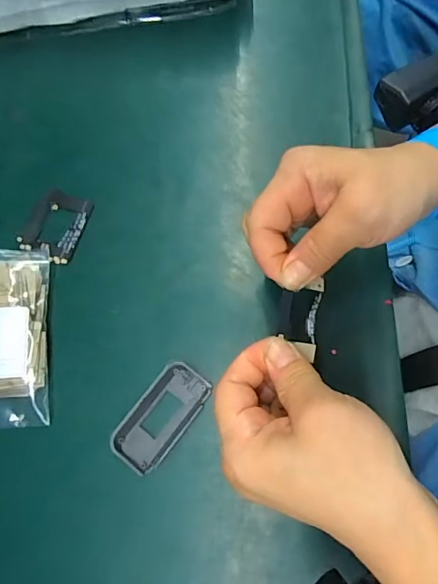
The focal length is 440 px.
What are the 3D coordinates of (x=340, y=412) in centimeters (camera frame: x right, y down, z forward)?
(5.6, 5.5, 19.4)

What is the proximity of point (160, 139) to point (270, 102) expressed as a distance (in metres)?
0.102

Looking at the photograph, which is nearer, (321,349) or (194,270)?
(321,349)

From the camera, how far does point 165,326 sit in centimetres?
34.4

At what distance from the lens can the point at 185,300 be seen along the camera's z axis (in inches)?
13.64

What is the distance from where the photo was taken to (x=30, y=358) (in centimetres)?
32.8

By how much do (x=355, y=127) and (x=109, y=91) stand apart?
0.223m

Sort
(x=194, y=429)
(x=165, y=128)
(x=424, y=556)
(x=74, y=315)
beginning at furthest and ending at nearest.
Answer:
(x=165, y=128), (x=74, y=315), (x=194, y=429), (x=424, y=556)

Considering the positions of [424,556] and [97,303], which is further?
[97,303]

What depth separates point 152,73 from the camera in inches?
16.04

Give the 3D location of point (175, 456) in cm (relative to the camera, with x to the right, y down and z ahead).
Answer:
(-2.9, 11.4, 30.9)

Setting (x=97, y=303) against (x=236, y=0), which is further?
(x=236, y=0)

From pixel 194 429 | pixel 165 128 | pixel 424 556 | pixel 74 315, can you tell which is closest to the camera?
pixel 424 556

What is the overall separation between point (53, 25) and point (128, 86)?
3.50 inches

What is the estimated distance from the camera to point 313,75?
0.387 metres

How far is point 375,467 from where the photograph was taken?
0.606ft

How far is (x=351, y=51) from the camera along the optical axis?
396 mm

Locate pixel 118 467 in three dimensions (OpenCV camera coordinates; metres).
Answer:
(-0.068, 0.121, 0.311)

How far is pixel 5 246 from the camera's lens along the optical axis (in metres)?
0.369

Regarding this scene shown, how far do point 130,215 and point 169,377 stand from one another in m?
0.138

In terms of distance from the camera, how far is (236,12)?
40.6 cm

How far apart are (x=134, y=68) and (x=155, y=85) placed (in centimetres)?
2.7
